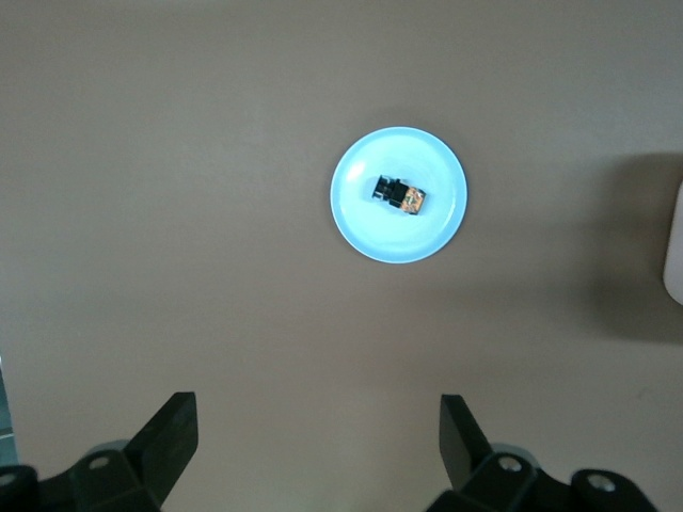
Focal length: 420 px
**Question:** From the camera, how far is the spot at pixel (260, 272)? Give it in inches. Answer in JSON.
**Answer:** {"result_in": 24.8}

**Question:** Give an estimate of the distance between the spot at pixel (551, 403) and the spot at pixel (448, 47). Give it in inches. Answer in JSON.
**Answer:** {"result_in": 20.8}

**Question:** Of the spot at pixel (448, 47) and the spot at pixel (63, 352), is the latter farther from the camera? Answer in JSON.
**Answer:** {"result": true}

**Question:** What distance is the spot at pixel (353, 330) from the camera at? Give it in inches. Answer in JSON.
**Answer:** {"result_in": 24.7}

